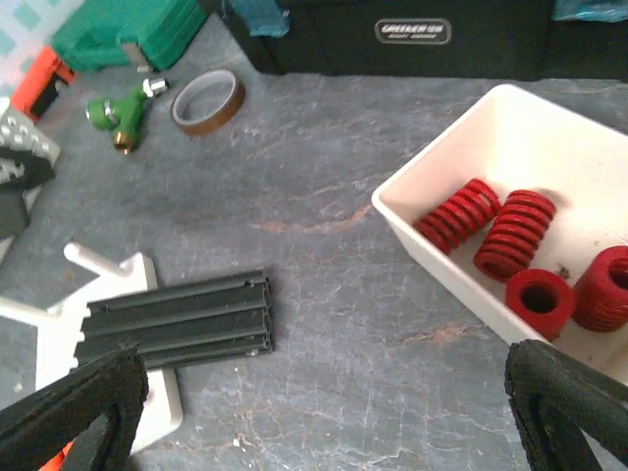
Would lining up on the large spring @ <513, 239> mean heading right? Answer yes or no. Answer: yes
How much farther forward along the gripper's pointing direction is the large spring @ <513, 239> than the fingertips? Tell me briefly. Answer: 5.2 inches more.
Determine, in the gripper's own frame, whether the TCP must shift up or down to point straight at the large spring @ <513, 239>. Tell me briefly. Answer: The gripper should go down.
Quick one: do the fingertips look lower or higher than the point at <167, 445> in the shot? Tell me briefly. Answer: In the shot, the fingertips appear higher than the point at <167, 445>.
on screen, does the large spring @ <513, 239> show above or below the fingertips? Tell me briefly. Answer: The large spring @ <513, 239> appears above the fingertips in the photo.
